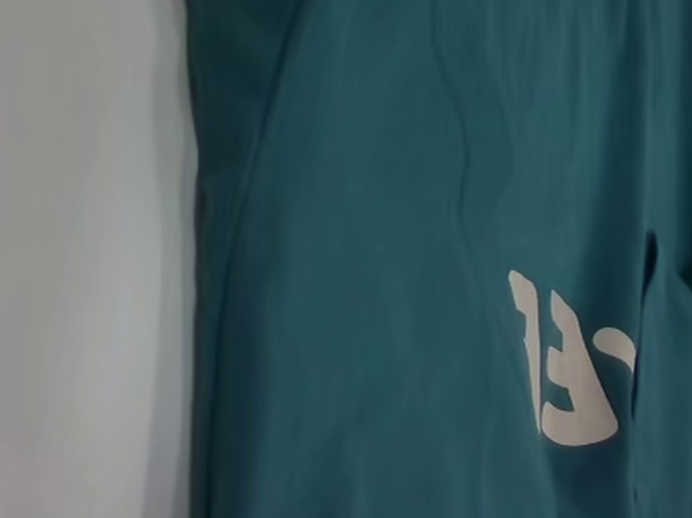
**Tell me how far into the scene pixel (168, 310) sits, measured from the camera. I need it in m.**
roughly 0.166m

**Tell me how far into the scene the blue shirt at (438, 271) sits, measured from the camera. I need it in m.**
roughly 0.245m

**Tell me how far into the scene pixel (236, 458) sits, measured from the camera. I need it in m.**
roughly 0.164m

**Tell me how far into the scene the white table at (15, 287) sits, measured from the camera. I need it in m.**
roughly 0.139m

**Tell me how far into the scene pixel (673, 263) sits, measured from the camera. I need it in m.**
roughly 0.496m

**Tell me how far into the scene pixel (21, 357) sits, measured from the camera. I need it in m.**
roughly 0.138m

